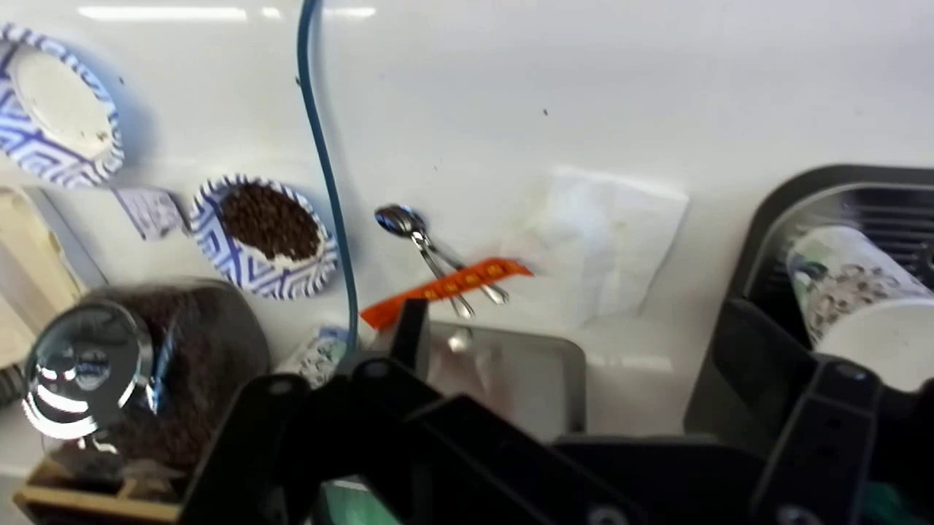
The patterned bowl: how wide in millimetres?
~153 mm
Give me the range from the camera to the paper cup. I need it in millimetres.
~368 mm
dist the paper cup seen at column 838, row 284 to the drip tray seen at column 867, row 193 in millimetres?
~102 mm
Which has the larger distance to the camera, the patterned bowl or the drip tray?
the patterned bowl
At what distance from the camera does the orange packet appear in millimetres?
~557 mm
